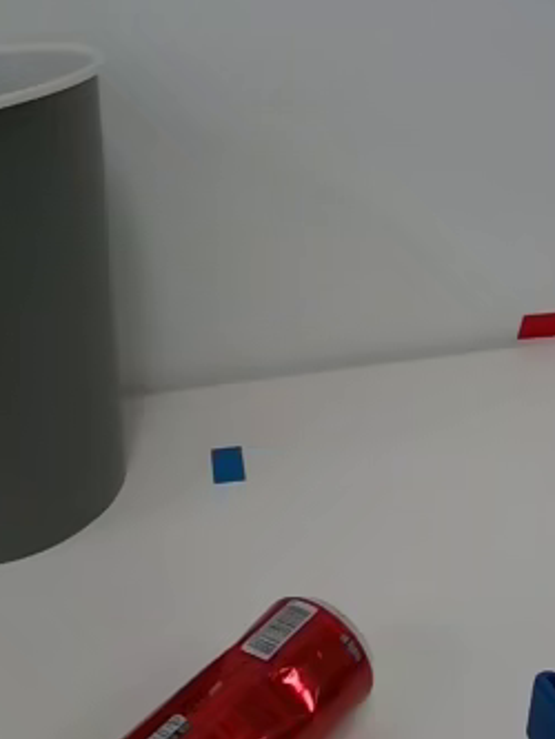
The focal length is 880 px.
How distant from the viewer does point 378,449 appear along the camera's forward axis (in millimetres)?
524

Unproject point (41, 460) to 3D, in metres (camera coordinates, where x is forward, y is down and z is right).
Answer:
(0.431, 0.046, -0.119)

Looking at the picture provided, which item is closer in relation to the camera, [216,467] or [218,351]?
[216,467]

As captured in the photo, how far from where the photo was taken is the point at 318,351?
61.9cm

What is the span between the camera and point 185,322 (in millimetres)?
594

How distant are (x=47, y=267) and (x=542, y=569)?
0.273 meters

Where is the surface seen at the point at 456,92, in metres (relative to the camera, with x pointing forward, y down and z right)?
(0.553, -0.165, 0.106)

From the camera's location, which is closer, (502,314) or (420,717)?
(420,717)

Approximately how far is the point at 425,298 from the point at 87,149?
0.284m

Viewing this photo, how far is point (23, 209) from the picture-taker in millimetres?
373

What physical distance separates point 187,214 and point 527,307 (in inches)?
9.65

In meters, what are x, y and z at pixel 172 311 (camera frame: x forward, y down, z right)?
(0.589, -0.038, -0.071)

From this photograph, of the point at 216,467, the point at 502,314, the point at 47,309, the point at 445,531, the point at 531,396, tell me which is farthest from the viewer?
the point at 502,314

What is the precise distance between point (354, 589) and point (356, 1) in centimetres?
33.0

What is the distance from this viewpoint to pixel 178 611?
16.05 inches

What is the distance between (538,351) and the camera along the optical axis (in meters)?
0.626

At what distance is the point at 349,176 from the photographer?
0.566m

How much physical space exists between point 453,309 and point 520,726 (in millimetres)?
334

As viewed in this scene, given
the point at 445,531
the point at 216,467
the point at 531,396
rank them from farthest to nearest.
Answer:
the point at 531,396
the point at 216,467
the point at 445,531

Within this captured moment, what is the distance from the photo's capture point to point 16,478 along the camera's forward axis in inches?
16.78

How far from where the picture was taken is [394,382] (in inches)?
23.50

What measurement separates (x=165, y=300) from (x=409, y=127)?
18.7 centimetres

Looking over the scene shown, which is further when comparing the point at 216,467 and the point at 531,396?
the point at 531,396
